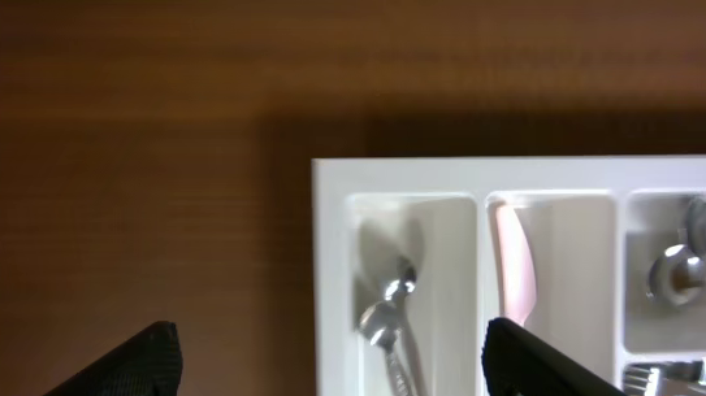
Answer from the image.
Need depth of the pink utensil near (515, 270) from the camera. 292 millimeters
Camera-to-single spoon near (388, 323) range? 290 millimeters
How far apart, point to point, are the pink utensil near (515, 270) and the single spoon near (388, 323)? 94 millimeters
